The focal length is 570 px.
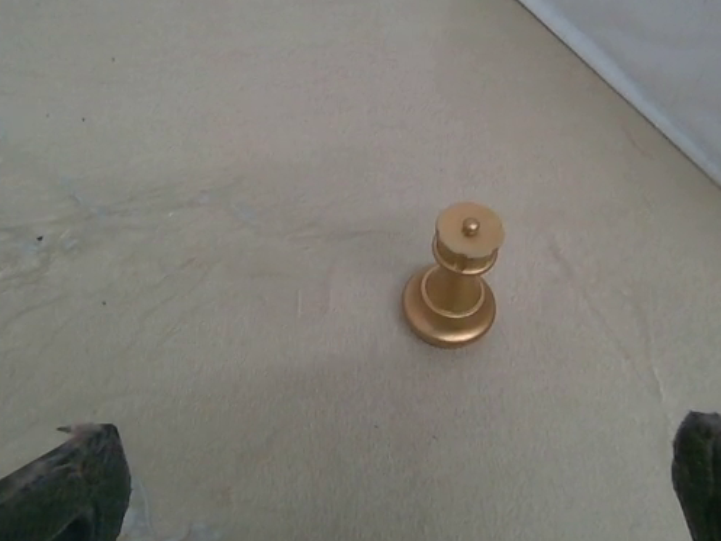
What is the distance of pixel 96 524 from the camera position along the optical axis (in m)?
0.088

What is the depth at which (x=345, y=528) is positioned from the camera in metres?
0.147

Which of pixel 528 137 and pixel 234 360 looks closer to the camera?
pixel 234 360

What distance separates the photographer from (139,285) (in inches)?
7.31

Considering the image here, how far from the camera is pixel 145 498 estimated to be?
0.150m

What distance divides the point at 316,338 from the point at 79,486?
9.8cm

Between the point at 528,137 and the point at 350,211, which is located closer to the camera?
the point at 350,211

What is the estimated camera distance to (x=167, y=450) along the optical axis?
0.157 m

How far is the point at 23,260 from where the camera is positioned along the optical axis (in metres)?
0.190

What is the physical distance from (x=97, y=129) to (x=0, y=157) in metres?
0.035

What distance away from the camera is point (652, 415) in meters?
0.166

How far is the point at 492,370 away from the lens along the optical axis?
0.173m

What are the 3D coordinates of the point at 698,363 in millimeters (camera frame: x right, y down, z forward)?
(108, 30, 176)

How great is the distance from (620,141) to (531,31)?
83 millimetres

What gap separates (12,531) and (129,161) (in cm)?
16.9

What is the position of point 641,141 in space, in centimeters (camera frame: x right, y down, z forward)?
(12.1, -5.5, 23.4)

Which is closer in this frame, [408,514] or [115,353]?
[408,514]

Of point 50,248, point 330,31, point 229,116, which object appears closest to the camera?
point 50,248

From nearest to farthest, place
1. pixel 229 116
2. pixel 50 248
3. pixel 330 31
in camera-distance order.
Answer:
pixel 50 248 < pixel 229 116 < pixel 330 31

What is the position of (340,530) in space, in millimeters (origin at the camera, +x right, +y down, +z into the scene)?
(-5, 66, 147)

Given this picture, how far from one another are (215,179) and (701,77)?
19.1cm

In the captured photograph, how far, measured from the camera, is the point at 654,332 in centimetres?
18.2

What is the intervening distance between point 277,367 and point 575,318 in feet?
0.319
